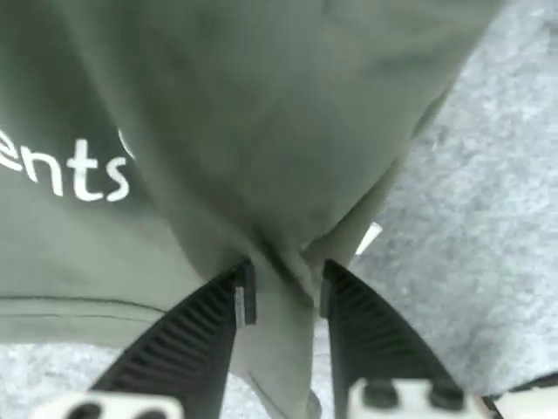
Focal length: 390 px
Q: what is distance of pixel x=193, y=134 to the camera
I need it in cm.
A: It's about 12cm away.
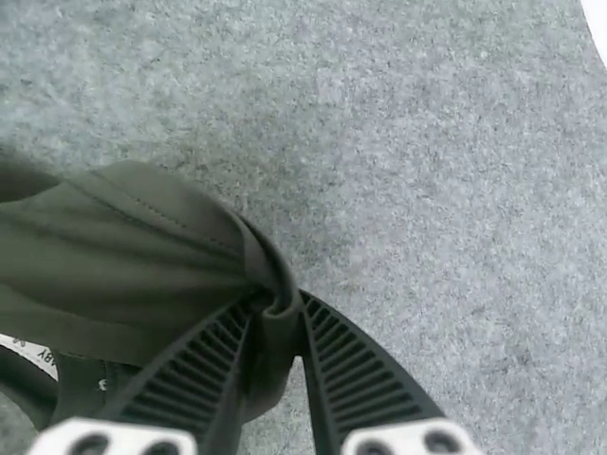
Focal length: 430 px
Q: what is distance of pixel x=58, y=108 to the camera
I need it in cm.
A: It's about 20cm away.
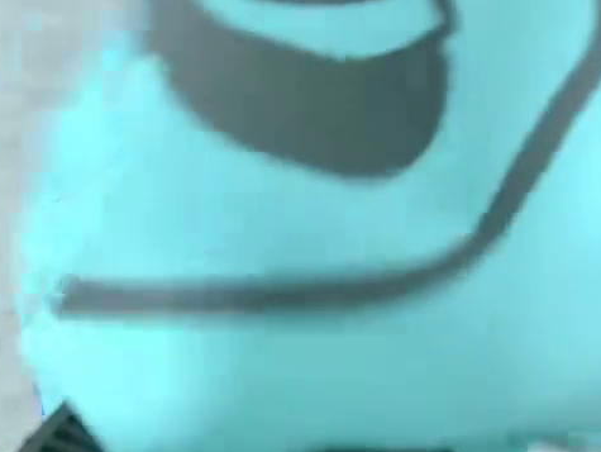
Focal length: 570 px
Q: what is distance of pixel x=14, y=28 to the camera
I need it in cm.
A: It's about 21cm away.
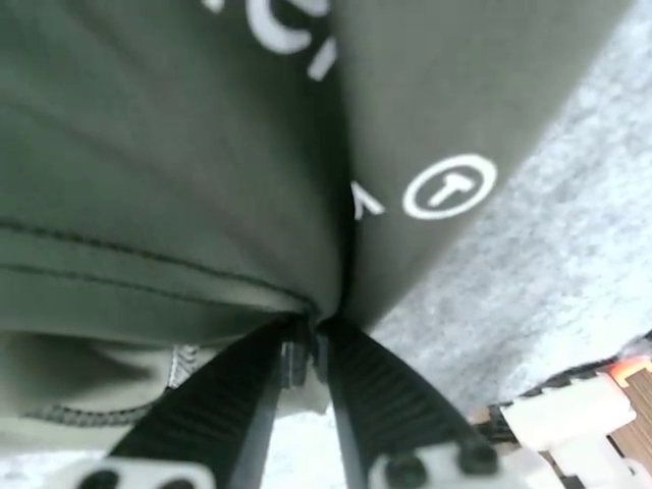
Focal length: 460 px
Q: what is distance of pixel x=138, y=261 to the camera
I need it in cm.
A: It's about 9cm away.
